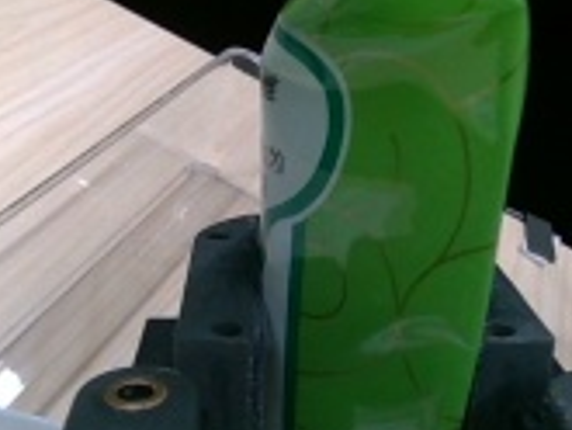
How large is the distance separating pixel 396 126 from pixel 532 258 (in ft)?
1.486

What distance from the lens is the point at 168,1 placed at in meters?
1.151

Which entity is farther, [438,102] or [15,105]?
[15,105]

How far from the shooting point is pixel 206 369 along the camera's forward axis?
0.080 metres

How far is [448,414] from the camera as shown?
3.17 inches

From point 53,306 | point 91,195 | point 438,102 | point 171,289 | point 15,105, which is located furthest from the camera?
point 15,105

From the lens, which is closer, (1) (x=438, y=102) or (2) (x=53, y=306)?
(1) (x=438, y=102)

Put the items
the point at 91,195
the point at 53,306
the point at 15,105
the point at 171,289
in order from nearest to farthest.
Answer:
1. the point at 53,306
2. the point at 171,289
3. the point at 91,195
4. the point at 15,105

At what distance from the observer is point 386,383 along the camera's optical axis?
0.079 meters

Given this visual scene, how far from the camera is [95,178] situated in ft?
1.323

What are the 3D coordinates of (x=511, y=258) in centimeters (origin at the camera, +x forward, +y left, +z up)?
(48.6, -14.6, -2.8)

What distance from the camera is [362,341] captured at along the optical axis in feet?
0.256

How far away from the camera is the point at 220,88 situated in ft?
1.338

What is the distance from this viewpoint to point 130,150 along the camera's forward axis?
1.430 feet

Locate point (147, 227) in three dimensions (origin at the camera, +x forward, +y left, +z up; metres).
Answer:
(0.390, 0.072, -0.007)

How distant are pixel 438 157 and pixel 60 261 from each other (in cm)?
30.4

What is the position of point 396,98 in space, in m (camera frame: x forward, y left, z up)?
(0.069, -0.010, 0.010)

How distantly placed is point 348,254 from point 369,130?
0.50 inches

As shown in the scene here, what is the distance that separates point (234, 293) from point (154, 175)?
0.344 metres

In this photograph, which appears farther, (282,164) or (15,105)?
(15,105)

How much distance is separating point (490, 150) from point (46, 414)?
0.839ft

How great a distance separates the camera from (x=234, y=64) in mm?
402
